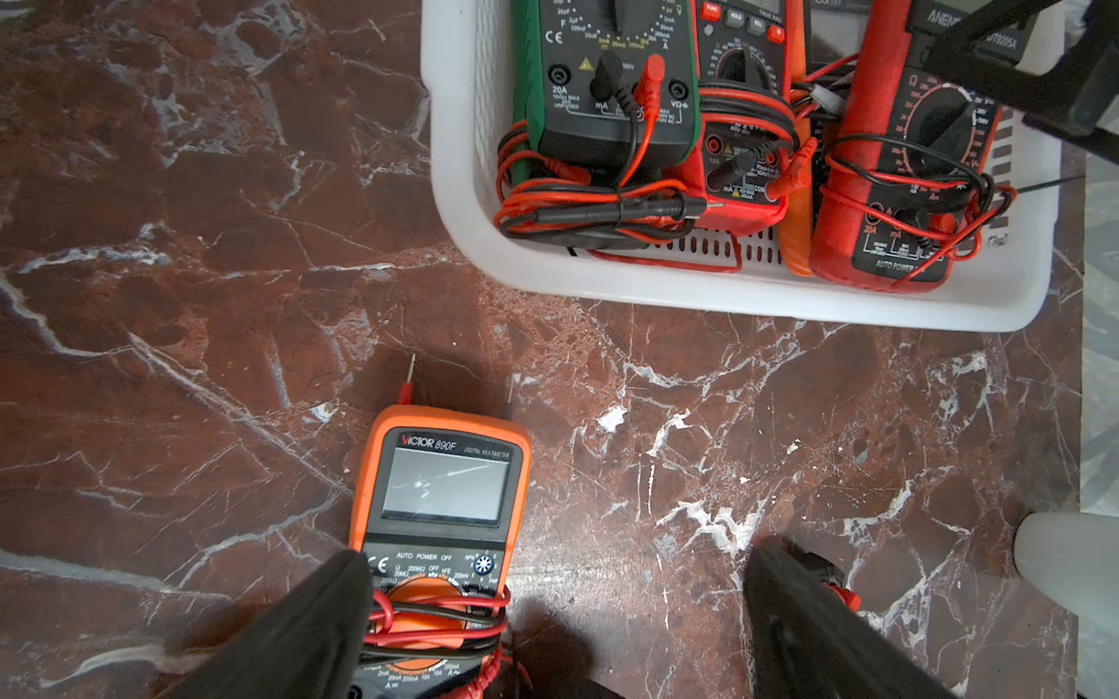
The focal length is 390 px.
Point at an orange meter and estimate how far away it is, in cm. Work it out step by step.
Location: (444, 462)
Edges: (350, 544), (507, 572)
Size in the image = sqrt((507 - 350)^2 + (572 - 544)^2) = 159 px
Actual size ≈ 7.6 cm
Distance = focal length * actual size / size in the image = 390 * 7.6 / 159 = 18.6 cm
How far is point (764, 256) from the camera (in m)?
0.296
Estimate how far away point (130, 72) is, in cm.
19.0
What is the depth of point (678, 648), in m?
0.281
